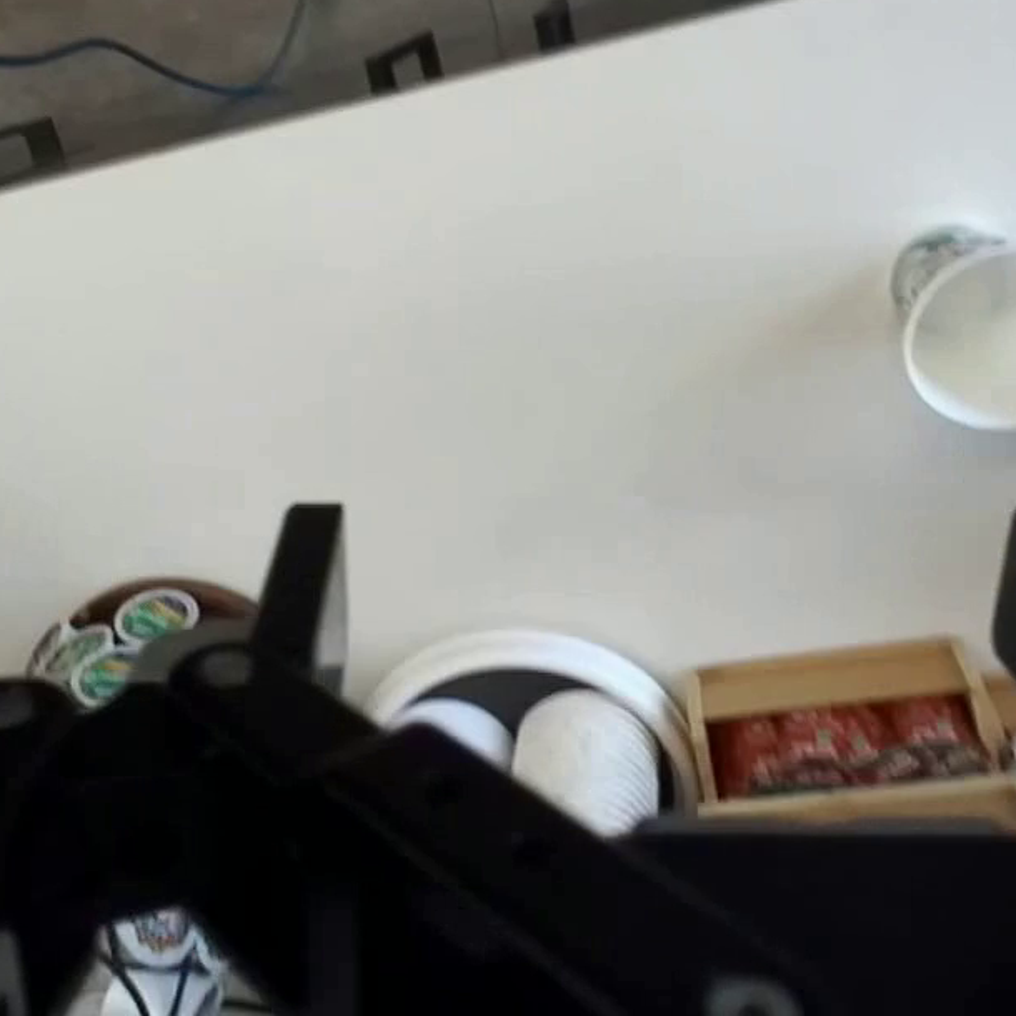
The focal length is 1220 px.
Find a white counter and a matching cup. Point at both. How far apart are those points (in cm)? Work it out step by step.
White counter: pixel (363, 318), depth ≈ 71.2 cm
Matching cup: pixel (1006, 332), depth ≈ 59.3 cm
Difference in the image plane ≈ 32.0 cm
Depth difference = 71.2 - 59.3 = 11.9 cm
Distance = sqrt(difference in the image plane^2 + depth difference^2) = sqrt(32.0^2 + 11.9^2) = 34.1 cm
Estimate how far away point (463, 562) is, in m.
0.767
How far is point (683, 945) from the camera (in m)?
0.073
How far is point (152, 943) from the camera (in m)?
0.578
